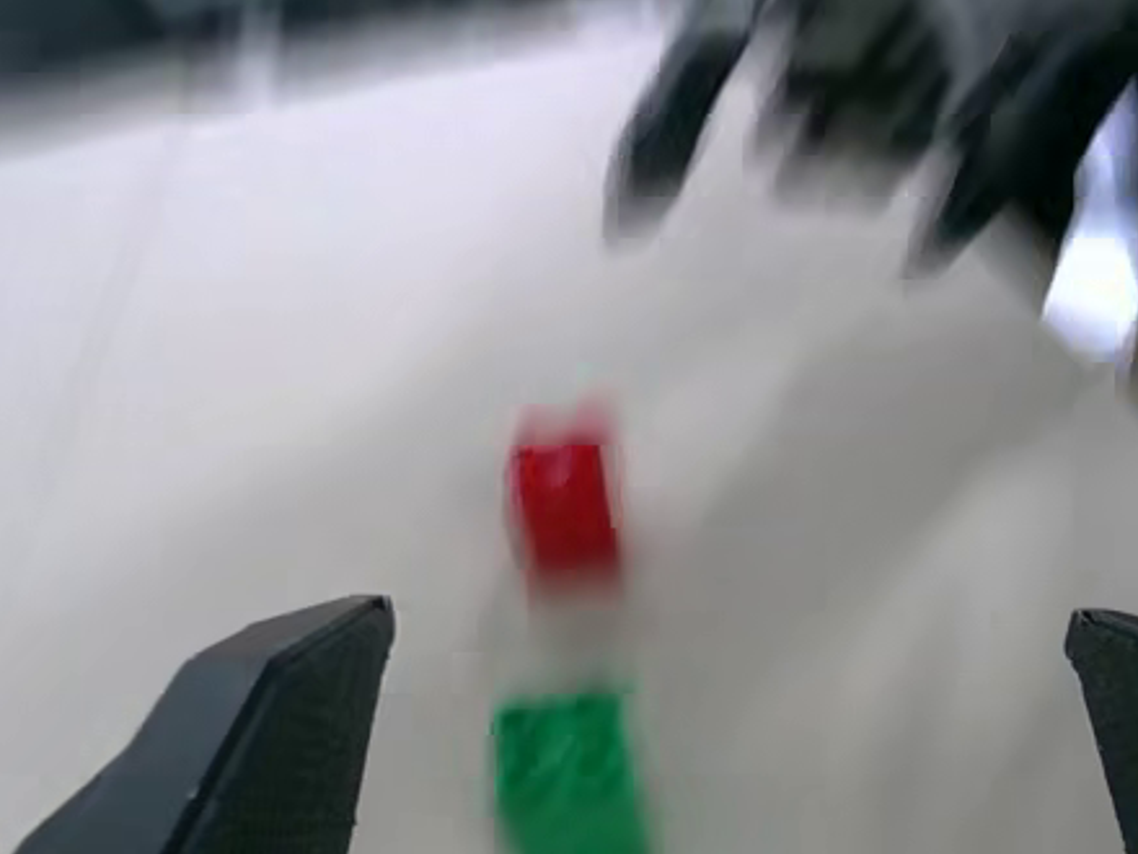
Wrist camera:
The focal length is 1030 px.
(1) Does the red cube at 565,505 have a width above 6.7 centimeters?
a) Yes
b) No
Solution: b
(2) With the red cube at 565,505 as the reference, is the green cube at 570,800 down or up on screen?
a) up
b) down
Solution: b
